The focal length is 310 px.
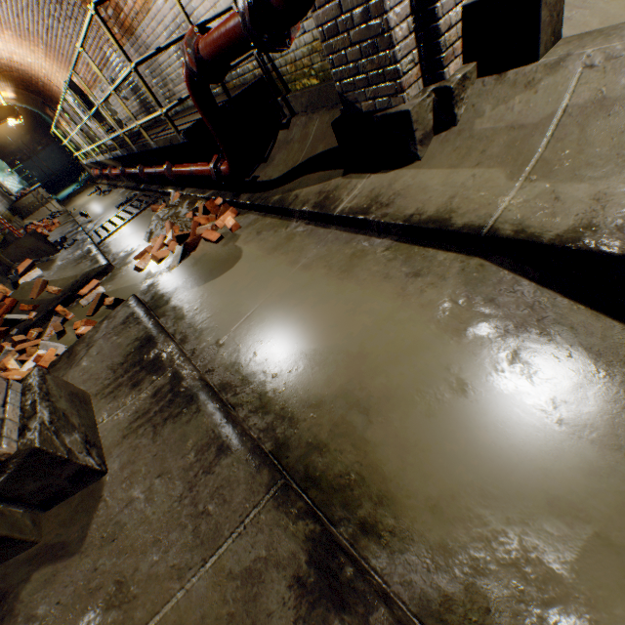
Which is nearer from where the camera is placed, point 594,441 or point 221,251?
point 594,441

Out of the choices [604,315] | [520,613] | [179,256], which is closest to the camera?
[520,613]

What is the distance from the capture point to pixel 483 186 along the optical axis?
202cm

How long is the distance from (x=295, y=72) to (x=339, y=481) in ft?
14.3

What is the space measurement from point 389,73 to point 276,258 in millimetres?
1631

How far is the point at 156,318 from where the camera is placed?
2998mm

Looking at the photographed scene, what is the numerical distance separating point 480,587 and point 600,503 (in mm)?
526

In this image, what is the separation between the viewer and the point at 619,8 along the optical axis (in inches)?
91.5

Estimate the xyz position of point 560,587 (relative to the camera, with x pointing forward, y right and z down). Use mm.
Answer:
(1040, 824, 915)

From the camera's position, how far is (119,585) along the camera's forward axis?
1.25m

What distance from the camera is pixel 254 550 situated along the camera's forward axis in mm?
1185

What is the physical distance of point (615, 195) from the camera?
154 cm

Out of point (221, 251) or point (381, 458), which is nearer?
point (381, 458)

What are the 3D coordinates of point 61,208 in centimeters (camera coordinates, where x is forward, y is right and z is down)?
(1173, -944, -390)

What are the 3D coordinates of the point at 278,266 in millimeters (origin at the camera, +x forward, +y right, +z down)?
(2742, -296, -407)

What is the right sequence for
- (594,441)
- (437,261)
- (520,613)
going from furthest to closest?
(437,261) > (594,441) > (520,613)

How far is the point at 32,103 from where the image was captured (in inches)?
653

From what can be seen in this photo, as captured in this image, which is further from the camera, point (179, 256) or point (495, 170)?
point (179, 256)

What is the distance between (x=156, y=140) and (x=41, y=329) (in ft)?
10.2

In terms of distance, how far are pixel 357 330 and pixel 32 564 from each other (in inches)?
73.1

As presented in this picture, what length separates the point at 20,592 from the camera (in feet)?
4.16

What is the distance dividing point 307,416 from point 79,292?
4.23 metres

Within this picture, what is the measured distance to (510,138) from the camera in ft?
6.83
